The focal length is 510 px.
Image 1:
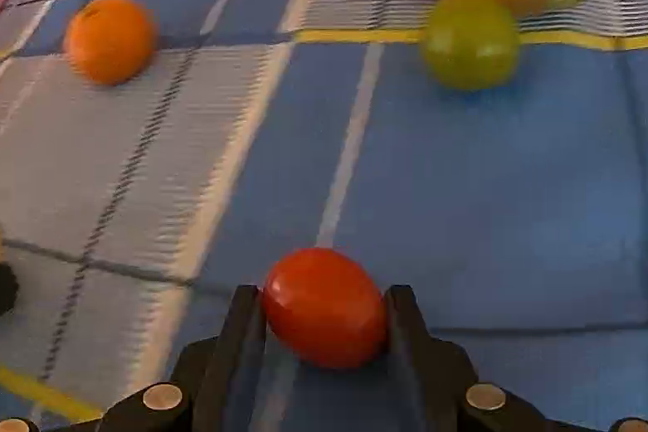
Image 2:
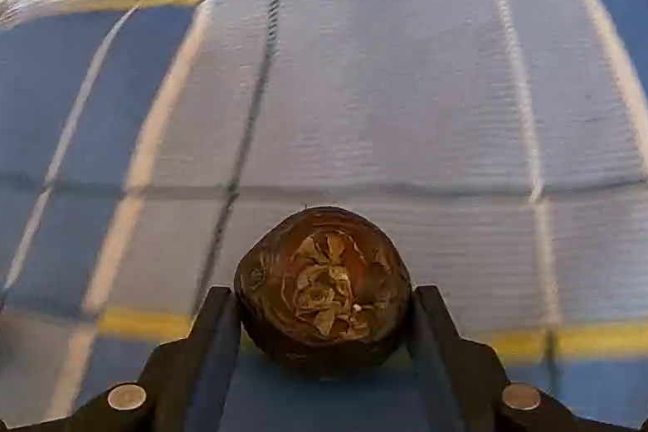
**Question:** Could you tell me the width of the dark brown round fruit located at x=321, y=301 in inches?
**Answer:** 1.5 inches

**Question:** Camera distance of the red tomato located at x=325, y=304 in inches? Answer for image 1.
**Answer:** 4.2 inches

